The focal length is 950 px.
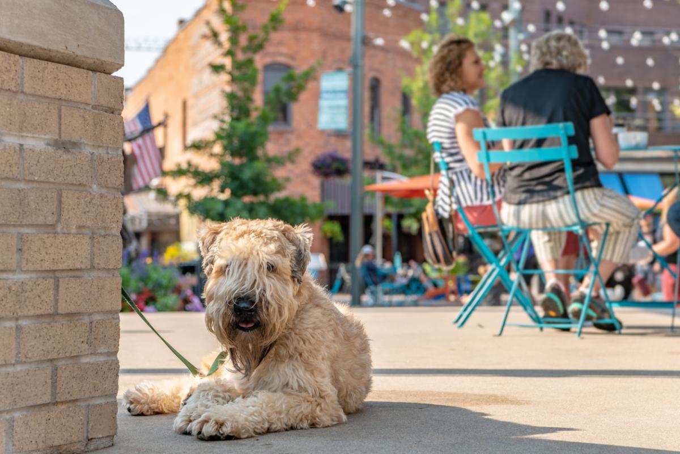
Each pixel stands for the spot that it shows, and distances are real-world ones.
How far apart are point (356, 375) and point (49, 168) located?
5.49 ft

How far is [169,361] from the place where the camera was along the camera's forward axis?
5738 millimetres

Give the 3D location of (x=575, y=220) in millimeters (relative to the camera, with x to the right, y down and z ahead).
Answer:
(1688, -47, 6840)

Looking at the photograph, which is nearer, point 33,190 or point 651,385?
point 33,190

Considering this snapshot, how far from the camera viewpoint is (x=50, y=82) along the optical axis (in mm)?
2951

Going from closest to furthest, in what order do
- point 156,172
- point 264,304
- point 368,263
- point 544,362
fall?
point 264,304, point 544,362, point 156,172, point 368,263

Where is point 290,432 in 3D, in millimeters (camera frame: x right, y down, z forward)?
(-180, 745, 3463)

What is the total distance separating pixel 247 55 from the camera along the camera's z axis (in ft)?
72.0

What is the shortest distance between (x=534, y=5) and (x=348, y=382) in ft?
131

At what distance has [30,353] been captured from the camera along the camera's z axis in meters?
2.83

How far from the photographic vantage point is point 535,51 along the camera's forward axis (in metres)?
7.66

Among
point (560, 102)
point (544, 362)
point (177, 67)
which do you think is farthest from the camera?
point (177, 67)

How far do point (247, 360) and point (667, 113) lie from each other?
43.3 m

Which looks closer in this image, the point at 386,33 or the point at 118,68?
the point at 118,68

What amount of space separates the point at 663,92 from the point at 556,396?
4295cm

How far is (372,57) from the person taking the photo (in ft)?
110

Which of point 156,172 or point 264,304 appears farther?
point 156,172

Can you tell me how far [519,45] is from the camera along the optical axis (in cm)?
3259

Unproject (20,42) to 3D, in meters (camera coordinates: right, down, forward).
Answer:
(-0.94, -0.54, 2.82)

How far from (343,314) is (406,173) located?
26431 mm

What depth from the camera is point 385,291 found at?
874 inches

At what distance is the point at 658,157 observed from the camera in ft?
29.0

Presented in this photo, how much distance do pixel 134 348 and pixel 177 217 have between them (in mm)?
32616
